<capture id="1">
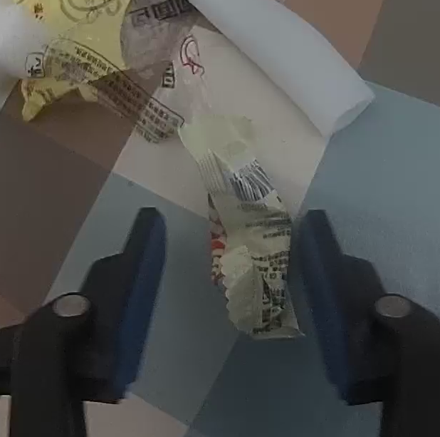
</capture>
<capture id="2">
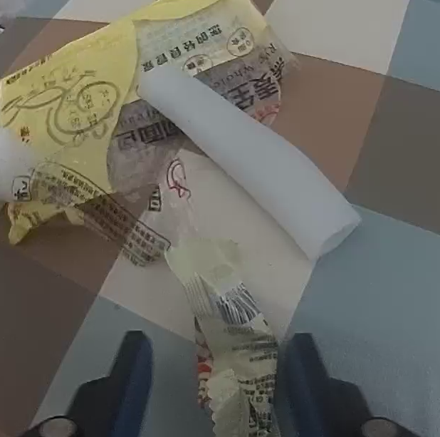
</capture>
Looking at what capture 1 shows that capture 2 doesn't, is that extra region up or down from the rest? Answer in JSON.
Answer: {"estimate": "down"}
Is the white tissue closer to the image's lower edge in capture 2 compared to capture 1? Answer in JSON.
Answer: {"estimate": "yes"}
